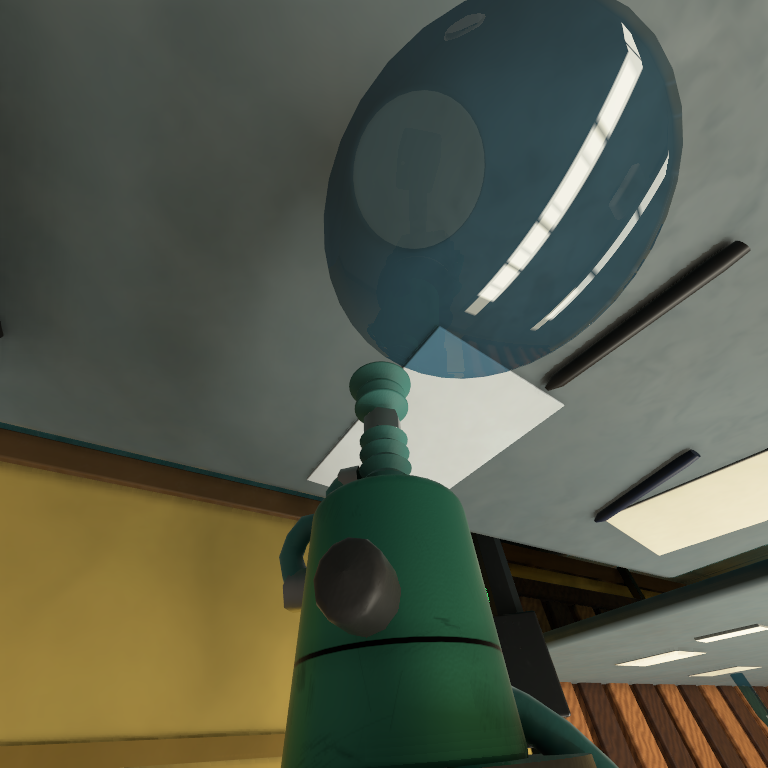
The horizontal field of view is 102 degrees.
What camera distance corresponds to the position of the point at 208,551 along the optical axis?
1.332 m

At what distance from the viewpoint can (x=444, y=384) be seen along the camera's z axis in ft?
0.831

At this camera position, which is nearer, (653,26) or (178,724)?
(653,26)

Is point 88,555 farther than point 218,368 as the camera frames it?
Yes

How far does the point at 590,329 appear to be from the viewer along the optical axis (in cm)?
23.0

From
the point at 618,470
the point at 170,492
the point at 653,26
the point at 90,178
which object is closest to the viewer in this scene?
the point at 653,26

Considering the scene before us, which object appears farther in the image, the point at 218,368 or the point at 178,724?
the point at 178,724

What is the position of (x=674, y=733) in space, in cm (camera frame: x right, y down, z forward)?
(159.2, 191.5, 168.4)

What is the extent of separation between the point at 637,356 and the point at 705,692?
331.2cm

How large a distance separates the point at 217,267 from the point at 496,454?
29.2 centimetres

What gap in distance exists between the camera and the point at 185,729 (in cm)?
97.6

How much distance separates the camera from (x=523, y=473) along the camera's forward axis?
0.348 meters

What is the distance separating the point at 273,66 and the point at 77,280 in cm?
16.8

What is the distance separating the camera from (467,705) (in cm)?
4.3

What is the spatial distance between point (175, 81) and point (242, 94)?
0.028 metres

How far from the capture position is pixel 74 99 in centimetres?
13.9

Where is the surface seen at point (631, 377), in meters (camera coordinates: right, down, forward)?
(0.212, -0.006, 0.263)

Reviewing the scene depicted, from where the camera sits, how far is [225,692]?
1072mm

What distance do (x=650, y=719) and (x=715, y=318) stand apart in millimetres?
2685

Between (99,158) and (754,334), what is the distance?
0.446 m

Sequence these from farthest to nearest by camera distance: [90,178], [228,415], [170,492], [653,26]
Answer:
[170,492]
[228,415]
[90,178]
[653,26]

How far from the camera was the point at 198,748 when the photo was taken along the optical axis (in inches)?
37.65

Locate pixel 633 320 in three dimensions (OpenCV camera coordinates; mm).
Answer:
(177, -45, 218)
